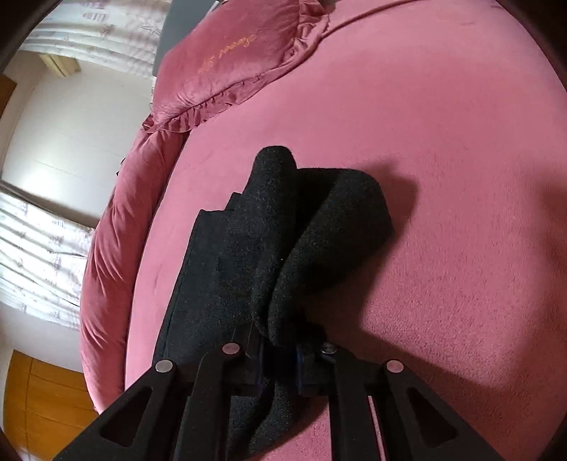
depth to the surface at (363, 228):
4 in
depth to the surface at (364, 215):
3 in
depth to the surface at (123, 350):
27 in
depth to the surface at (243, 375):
3 in
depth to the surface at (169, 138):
25 in
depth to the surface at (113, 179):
70 in
